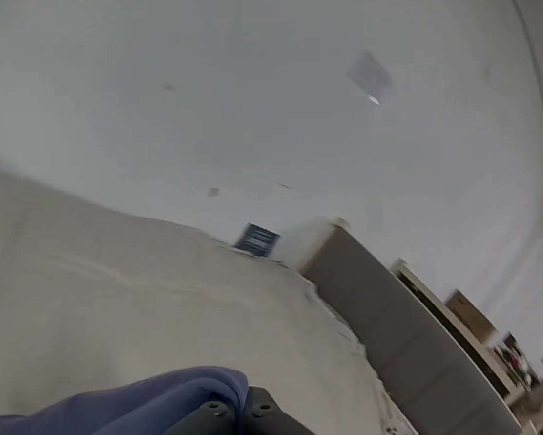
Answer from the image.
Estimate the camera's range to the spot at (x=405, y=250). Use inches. It's about 71.4 in away.
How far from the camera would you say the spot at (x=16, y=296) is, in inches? Maybe 13.8 in.
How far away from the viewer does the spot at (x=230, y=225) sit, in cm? The spot at (x=230, y=225) sits about 117.9 cm away.
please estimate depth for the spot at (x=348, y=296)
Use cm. Maybe 106.3 cm.
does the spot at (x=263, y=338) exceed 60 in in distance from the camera nope
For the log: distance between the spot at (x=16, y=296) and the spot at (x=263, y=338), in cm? approx 60.7 cm
